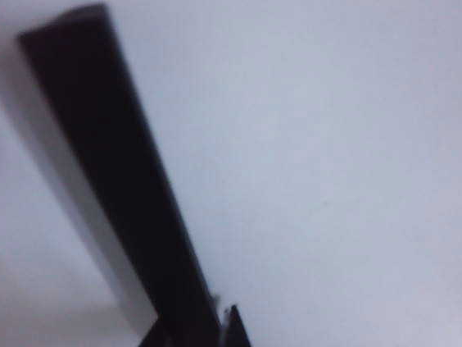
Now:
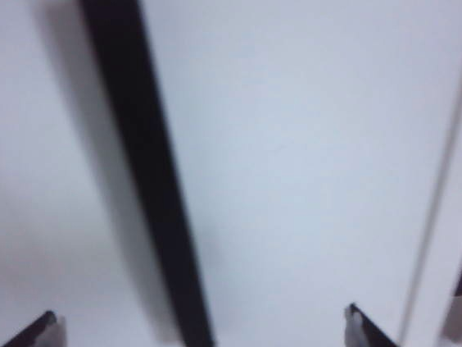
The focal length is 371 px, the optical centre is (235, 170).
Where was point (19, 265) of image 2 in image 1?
out of view
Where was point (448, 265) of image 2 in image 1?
out of view
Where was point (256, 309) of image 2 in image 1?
out of view
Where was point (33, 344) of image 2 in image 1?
on the gripper
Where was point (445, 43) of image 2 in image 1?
out of view
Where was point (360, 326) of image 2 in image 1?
on the gripper
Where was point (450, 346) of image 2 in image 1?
out of view
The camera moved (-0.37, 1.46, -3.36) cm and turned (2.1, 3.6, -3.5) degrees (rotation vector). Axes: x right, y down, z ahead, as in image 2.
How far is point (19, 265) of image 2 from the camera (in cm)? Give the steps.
Match in image 1: out of view, so can't triangulate
Estimated depth ≈ 14.5 cm
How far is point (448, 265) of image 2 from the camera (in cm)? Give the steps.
Match in image 1: out of view, so can't triangulate
Estimated depth ≈ 15.6 cm
